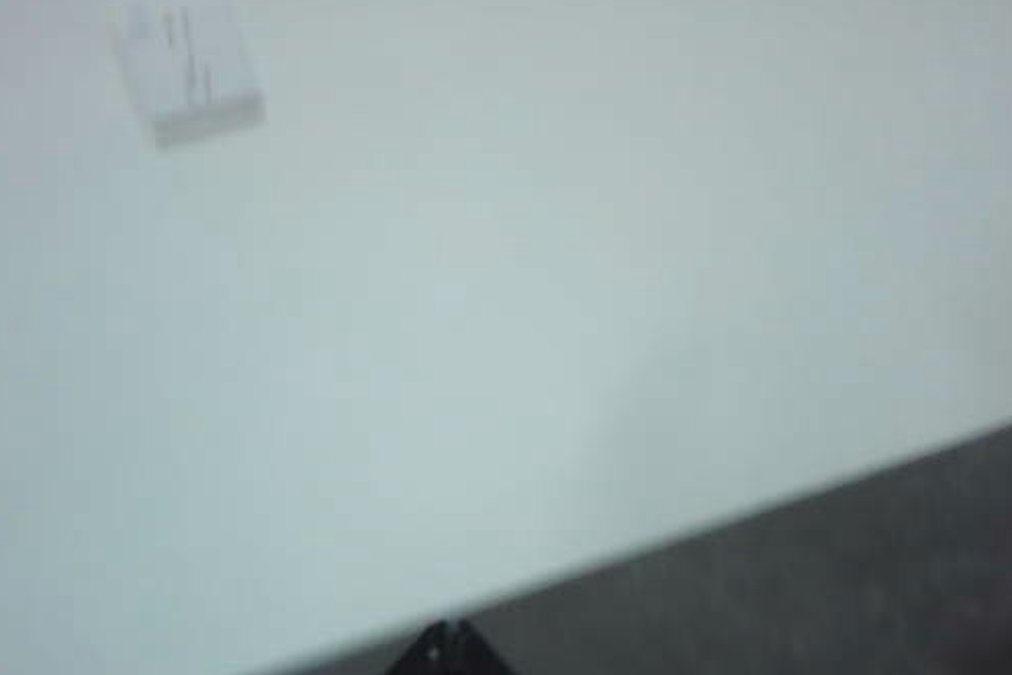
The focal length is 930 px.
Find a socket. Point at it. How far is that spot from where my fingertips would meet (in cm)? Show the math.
Where the fingertips would meet: pixel (448, 653), depth ≈ 13.3 cm
Socket: pixel (189, 72), depth ≈ 69.8 cm
Forward = object depth − fingertip depth = 69.8 − 13.3 = 56.5 cm
Right of the fingertips ≈ -19.4 cm
Down from the fingertips ≈ -32.2 cm
Distance = √(forward² + right² + down²) = √(56.5² + (-19.4)² + (-32.2)²) = 67.9 cm
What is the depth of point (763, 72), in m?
0.811
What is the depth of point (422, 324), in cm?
79.6
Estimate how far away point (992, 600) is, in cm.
65.9
